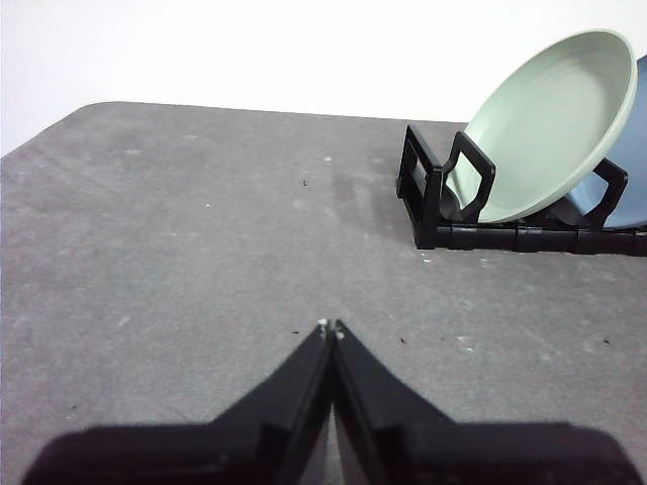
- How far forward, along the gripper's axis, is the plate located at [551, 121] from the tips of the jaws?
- 33.2 centimetres.
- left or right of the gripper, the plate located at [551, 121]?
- Right.
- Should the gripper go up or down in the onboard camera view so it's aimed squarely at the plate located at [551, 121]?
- Up.
